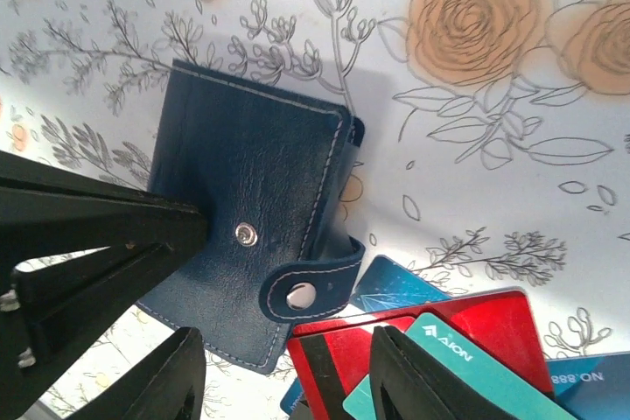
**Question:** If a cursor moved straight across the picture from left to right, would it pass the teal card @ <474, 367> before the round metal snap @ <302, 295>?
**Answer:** no

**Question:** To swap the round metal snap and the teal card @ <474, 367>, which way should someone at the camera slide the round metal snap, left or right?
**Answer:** right

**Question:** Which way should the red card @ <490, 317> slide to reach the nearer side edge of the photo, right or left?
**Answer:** right

